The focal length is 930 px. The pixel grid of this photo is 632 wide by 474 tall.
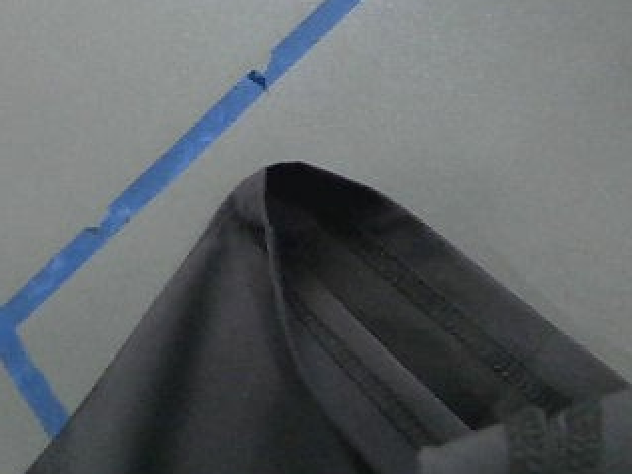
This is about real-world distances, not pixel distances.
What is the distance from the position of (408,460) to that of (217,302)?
3.03 inches

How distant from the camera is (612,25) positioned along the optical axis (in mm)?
294

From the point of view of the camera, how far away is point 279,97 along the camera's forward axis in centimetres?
32.0

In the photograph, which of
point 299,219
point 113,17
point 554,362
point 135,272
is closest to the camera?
point 554,362

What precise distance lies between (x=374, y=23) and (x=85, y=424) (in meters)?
0.164

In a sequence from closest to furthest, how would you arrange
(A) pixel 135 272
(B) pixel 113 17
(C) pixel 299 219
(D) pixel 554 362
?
(D) pixel 554 362 < (C) pixel 299 219 < (A) pixel 135 272 < (B) pixel 113 17

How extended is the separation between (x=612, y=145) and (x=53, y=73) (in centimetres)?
20.3

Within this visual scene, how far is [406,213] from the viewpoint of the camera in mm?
293

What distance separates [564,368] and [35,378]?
0.173 m

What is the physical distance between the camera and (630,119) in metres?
0.286

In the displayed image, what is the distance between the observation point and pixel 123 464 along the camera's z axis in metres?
0.299

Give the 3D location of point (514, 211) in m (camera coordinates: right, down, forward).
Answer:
(0.061, -0.008, 0.289)

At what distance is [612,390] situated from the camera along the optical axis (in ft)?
0.885

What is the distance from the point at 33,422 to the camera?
1.038ft

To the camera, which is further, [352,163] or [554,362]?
[352,163]

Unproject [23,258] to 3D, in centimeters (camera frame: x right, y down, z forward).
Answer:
(-10.6, 0.8, 33.1)

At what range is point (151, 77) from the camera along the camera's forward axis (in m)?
0.335

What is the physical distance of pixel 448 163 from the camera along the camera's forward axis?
0.298 metres

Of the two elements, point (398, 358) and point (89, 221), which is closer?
point (398, 358)

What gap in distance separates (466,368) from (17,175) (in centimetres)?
17.7

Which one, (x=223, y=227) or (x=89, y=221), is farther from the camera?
(x=89, y=221)

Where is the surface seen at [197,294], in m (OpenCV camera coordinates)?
(-0.038, 0.018, 0.299)

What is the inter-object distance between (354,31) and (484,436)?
0.493ft
